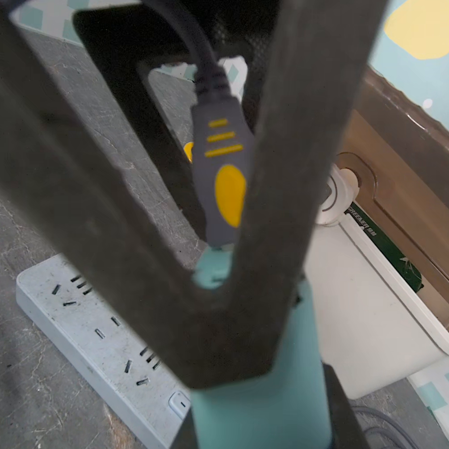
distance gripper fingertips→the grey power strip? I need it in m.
Approximately 0.157 metres
